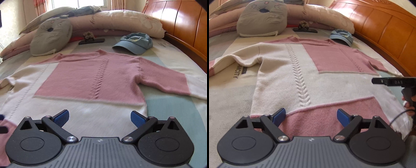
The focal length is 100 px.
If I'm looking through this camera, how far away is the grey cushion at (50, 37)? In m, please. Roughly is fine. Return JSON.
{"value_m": 0.47}
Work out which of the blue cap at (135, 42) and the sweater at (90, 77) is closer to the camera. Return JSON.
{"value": "sweater"}
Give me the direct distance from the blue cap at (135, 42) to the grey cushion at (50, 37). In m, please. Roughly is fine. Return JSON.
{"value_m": 0.48}
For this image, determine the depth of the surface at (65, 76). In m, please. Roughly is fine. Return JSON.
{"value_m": 0.28}
